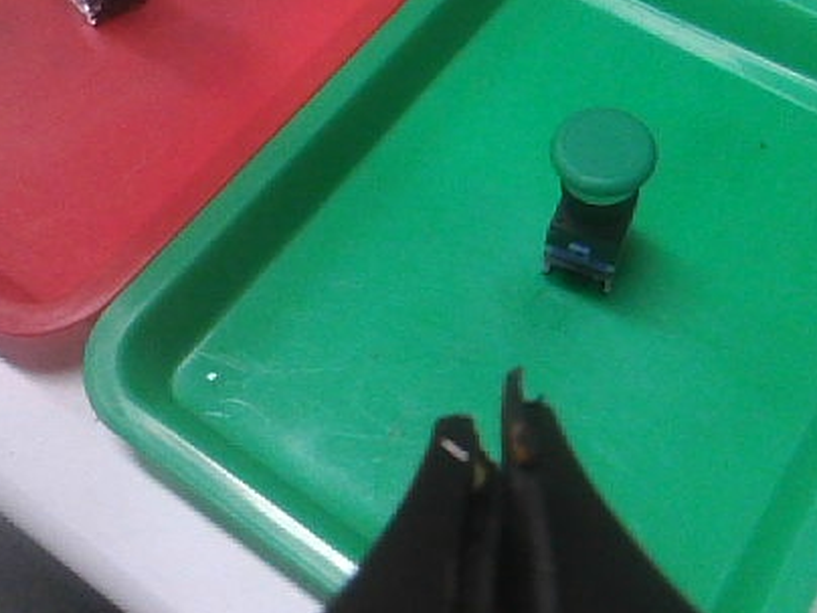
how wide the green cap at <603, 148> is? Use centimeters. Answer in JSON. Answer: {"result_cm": 3.6}
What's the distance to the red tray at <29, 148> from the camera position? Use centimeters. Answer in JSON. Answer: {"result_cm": 44.1}
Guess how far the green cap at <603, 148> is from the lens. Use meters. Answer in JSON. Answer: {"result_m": 0.353}
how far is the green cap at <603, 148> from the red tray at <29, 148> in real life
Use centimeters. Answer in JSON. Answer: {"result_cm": 25.8}
